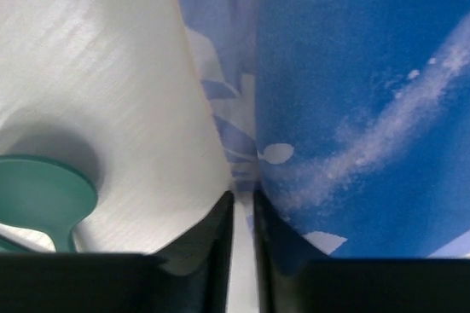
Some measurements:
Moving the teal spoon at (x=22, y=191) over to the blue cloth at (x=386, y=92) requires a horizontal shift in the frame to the right.
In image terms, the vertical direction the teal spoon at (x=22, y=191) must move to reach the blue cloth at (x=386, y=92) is up.
